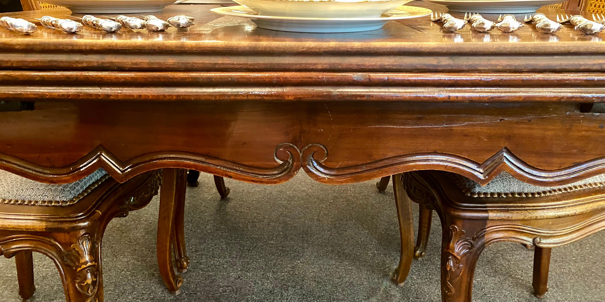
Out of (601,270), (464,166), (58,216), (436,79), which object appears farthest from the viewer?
(601,270)

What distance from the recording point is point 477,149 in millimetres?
494

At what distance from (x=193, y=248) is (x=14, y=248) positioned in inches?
26.1

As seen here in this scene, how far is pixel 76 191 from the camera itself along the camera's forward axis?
64 centimetres

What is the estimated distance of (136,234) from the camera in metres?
1.31

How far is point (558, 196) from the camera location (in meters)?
0.64

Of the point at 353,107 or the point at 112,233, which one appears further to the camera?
the point at 112,233

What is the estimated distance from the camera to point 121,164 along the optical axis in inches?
19.9

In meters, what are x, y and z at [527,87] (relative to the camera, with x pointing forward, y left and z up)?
(0.43, -0.24, 0.07)

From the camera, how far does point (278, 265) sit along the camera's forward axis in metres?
1.17

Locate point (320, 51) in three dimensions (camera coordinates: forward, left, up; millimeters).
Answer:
(419, -18, 104)

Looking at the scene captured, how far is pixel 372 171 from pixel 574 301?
0.91 meters

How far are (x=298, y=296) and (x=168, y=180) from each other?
0.45 m

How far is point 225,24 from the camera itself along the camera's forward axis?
0.59 m

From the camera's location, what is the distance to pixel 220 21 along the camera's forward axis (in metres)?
0.62

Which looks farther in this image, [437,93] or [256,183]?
[256,183]

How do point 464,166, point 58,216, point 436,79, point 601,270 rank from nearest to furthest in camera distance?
point 436,79, point 464,166, point 58,216, point 601,270

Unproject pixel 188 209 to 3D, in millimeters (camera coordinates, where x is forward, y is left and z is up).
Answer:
(1482, 421, -216)

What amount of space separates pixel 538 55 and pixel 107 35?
1.57 feet

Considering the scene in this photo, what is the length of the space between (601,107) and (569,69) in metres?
0.09

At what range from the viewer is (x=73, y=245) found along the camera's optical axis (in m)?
0.60

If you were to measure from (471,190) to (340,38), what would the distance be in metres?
0.36

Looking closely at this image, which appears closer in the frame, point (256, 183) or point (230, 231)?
point (256, 183)
